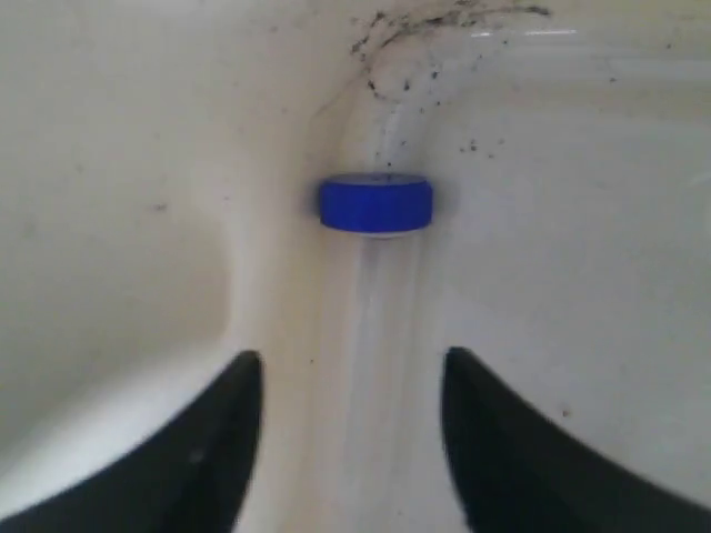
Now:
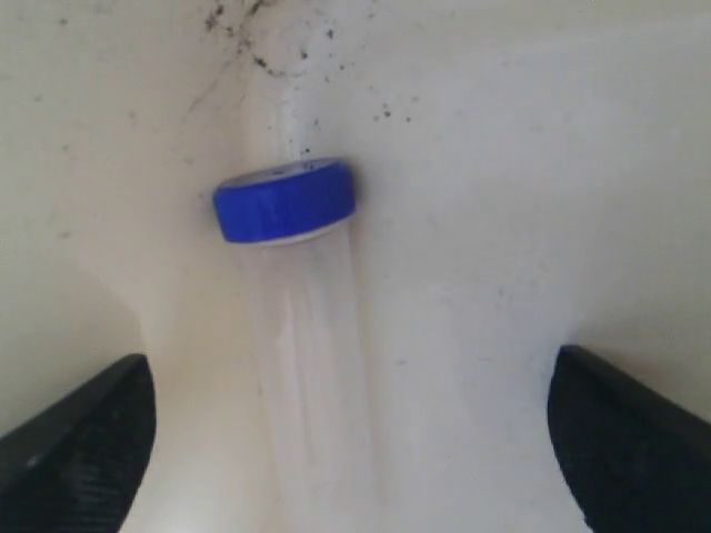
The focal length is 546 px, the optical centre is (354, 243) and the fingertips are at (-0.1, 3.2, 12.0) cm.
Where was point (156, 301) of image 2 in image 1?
[256, 270]
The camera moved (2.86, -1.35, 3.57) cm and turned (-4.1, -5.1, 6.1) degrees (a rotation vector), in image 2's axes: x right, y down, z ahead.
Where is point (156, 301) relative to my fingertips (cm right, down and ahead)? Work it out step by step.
Same point in image 1: (256, 270)
Lens distortion: small
With the camera's turn undone = (256, 270) rotated by (4.1, 5.1, -6.1) degrees = (307, 238)
Shift in x = 307 - 156 = 151 px
Pixels from centre = 307 - 354 = -47 px
Depth = (focal length * move right - pixels from centre * move ahead) / shift = (546 * 2.86 - (-47) * 3.57) / 151 = (1561.56 - (-167.79)) / 151 = 1729.35 / 151 = 11.5 cm
Right of the camera = (x - centre x) * depth / focal length = (156 - 354) * 11.5 / 546 = -4.2 cm
Down from the camera = (y - centre y) * depth / focal length = (301 - 243) * 11.5 / 546 = 1.2 cm
From the fingertips = (right, down, depth) - fingertips = (-4.2, 1.2, 11.5) - (-0.1, 3.2, 12.0) = (-4.1, -2.0, -0.5) cm
Is that point where the fingertips would close? no
